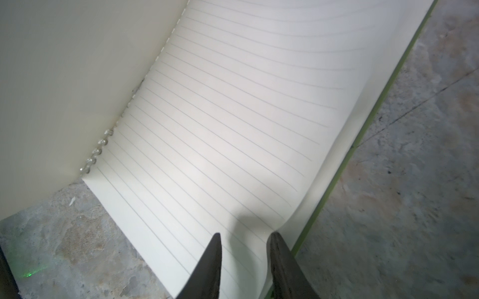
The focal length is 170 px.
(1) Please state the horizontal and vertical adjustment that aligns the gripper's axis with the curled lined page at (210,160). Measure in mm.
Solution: In its own frame, the gripper should go toward the curled lined page at (210,160) by 25 mm to the left and 27 mm up.
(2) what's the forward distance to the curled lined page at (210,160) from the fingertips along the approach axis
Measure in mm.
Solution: Projected onto the approach axis, the distance from the fingertips to the curled lined page at (210,160) comes to 41 mm.
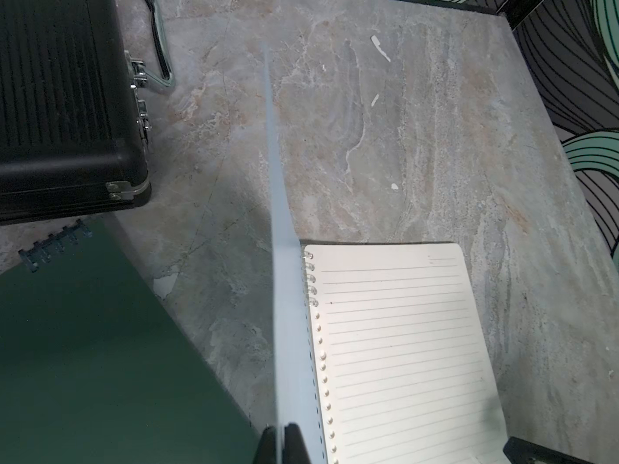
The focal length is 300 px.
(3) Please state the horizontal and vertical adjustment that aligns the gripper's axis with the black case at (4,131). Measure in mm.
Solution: In its own frame, the gripper should go toward the black case at (4,131) by 155 mm to the left and 77 mm up.
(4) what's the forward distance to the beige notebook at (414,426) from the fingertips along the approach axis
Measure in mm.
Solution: Projected onto the approach axis, the distance from the fingertips to the beige notebook at (414,426) comes to 103 mm.
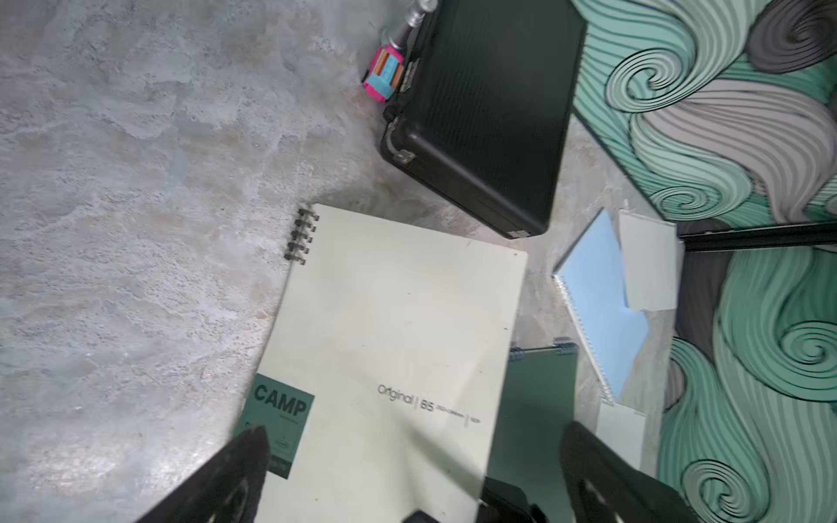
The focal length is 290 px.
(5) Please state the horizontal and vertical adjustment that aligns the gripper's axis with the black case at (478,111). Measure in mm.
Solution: In its own frame, the gripper should go toward the black case at (478,111) by 64 mm to the right and 84 mm up.
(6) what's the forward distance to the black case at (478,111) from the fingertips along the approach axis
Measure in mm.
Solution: Projected onto the approach axis, the distance from the fingertips to the black case at (478,111) comes to 263 mm.
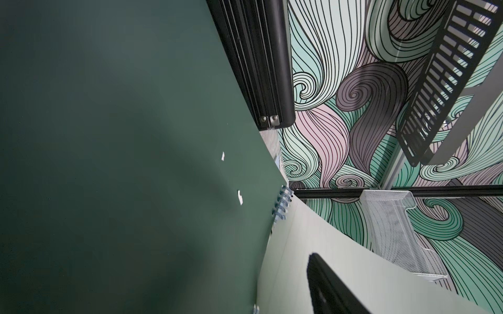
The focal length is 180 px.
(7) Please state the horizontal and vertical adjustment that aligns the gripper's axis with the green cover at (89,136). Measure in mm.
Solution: In its own frame, the gripper should go toward the green cover at (89,136) by 58 mm to the left and 66 mm up.
